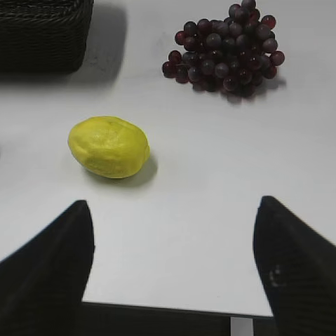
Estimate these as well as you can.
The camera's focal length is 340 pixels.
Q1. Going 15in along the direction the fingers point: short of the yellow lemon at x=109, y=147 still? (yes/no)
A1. no

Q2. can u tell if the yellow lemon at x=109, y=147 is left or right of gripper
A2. left

